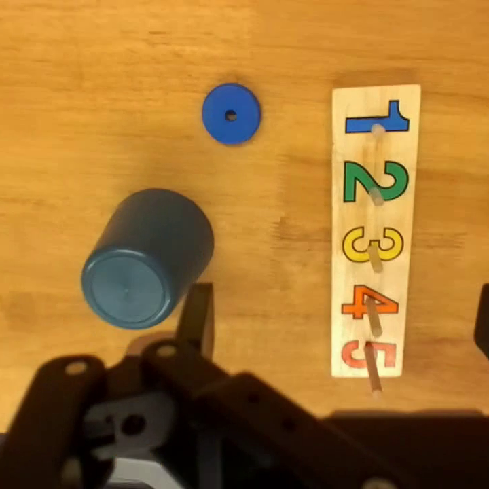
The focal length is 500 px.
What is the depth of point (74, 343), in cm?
40.7
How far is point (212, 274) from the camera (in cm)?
37.2
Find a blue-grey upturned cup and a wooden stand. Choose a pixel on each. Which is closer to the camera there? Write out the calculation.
Blue-grey upturned cup: pixel (151, 252), depth ~ 28.3 cm
Wooden stand: pixel (346, 217), depth ~ 34.5 cm
Compare the depths: 28.3 < 34.5
Closer: blue-grey upturned cup
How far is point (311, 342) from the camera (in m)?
0.388
